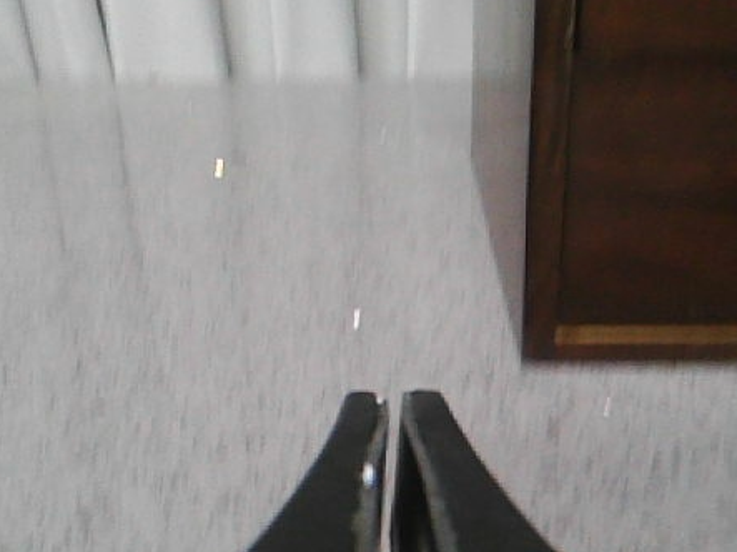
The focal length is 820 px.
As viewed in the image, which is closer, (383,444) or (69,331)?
(383,444)

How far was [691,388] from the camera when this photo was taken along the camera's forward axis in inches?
11.44

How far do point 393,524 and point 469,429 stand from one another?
169mm

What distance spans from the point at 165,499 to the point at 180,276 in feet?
0.51

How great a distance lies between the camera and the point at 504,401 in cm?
29.0

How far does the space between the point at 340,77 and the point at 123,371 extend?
51.6 centimetres

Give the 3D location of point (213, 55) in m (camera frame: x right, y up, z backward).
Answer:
(-0.149, 0.212, -0.782)

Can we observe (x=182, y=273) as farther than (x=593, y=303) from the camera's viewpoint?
Yes

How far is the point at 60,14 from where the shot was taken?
2.543 ft

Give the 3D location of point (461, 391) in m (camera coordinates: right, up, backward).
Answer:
(0.033, -0.041, -0.297)

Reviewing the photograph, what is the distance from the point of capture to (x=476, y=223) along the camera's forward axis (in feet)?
1.43

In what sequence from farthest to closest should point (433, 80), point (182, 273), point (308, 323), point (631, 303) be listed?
point (433, 80), point (182, 273), point (308, 323), point (631, 303)

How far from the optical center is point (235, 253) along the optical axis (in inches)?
16.32

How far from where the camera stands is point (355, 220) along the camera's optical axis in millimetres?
449

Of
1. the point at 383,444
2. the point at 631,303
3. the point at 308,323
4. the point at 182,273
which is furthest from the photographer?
the point at 182,273

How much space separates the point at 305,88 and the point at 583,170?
0.51 m

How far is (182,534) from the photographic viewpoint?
24.4 centimetres

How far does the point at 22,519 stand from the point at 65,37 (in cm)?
63.9

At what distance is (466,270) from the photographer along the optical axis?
387 mm

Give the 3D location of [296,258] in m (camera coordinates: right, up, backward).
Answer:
(-0.035, 0.009, -0.407)

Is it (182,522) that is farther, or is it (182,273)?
(182,273)

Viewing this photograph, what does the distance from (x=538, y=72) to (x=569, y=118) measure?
1.8cm

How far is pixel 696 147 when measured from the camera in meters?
0.26
